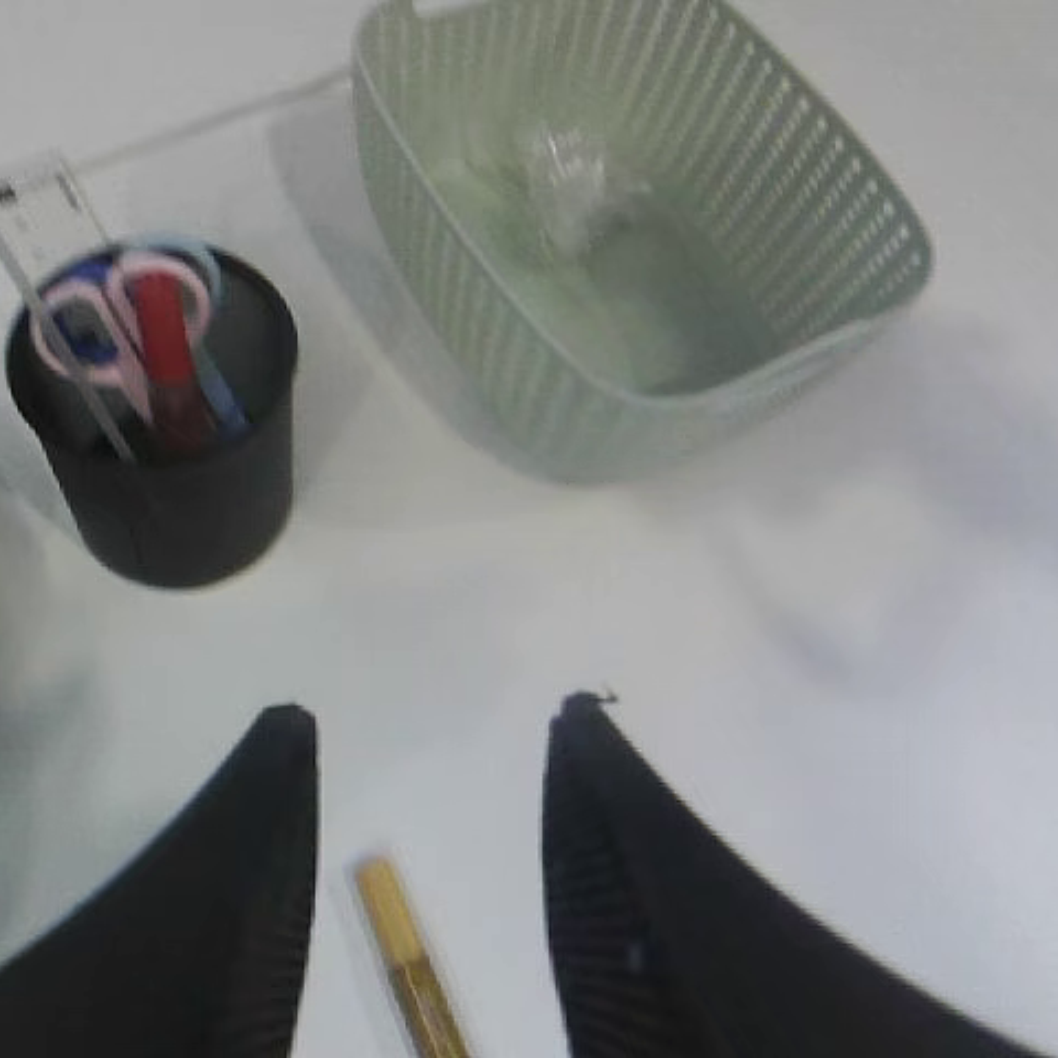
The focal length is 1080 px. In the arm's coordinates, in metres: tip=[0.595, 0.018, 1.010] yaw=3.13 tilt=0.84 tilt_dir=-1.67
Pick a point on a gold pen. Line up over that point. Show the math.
Gold pen: at (406, 986)
Where the gripper would land: (350, 949)
Error right in the image ≈ 0.017 m
Error up in the image ≈ -0.011 m
Image right, in the arm's axes = (cos(yaw), sin(yaw)) = (cos(3.13), sin(3.13)) = (-1.000, 0.012)
Image up, in the arm's axes = (-sin(yaw), cos(yaw)) = (-0.012, -1.000)
Move = error right × image right + error up × image up = 0.017 × (-1.000, 0.012) + (-0.011) × (-0.012, -1.000) = (-0.017, 0.011) m
New position = tip + move = (0.595, 0.018) + (-0.017, 0.011) = (0.578, 0.029) m
Length of the move = √((-0.017)² + 0.011²) = 0.02025 m
Lined up before moving (within 0.02 m)? 0.02025 ≥ 0.02, so no
